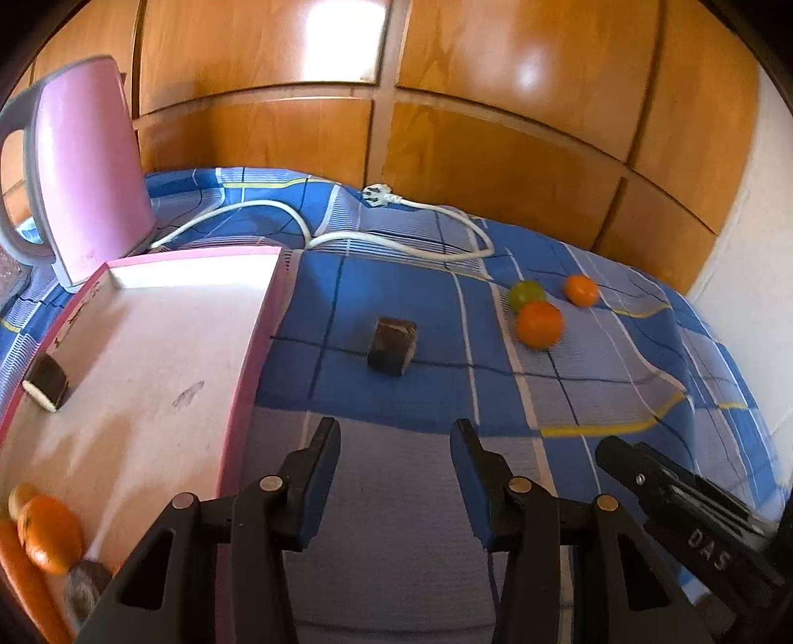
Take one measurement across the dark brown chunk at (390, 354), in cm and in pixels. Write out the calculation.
Actual size: about 3.4 cm
Edges: (384, 374), (401, 319)
Apparent size = sqrt((401 - 384)^2 + (374 - 319)^2) = 58 px
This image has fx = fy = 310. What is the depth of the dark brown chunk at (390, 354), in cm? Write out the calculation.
Depth = focal length * actual size / apparent size = 310 * 3.4 / 58 = 18.2 cm
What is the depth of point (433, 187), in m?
0.373
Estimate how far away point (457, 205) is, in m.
0.391
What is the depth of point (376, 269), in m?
0.240
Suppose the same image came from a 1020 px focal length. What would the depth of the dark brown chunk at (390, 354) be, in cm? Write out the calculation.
Depth = focal length * actual size / apparent size = 1020 * 3.4 / 58 = 59.8 cm
